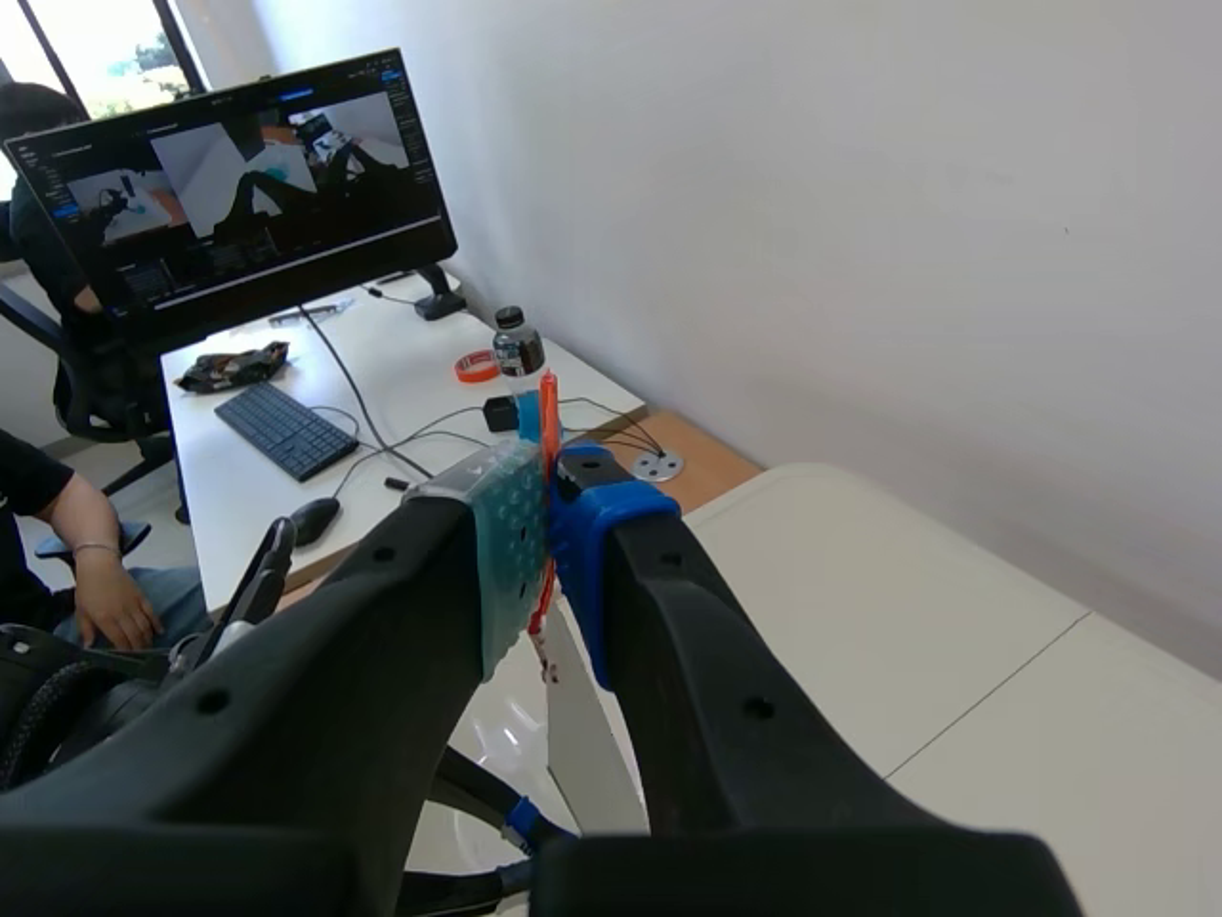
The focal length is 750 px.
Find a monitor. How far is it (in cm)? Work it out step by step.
Position in the image: (214, 211)
Edges: (71, 250), (426, 145)
Size in pixels = √((426 - 71)² + (250 - 145)²) = 370 px
Physical size ≈ 60.8 cm
Depth = focal length · physical size / size in pixels = 750 · 60.8 / 370 = 123.2 cm
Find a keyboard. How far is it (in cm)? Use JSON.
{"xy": [270, 419], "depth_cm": 138.3}
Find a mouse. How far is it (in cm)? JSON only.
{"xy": [316, 516], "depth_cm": 109.2}
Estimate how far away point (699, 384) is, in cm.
110.4
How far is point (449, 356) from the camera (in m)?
1.503
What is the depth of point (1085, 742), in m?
0.436
